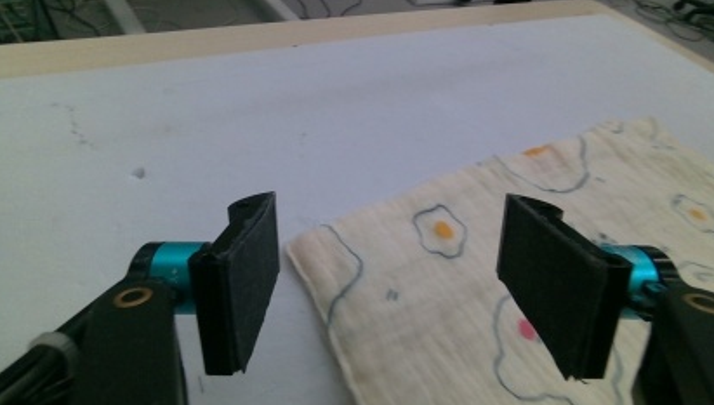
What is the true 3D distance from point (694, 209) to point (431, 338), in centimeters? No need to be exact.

20 centimeters

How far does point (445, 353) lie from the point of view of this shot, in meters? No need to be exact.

0.15 meters

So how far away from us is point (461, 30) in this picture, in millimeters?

339 millimeters

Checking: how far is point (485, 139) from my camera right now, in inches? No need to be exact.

9 inches

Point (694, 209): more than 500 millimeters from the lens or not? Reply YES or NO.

NO

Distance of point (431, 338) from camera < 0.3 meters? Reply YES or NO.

YES

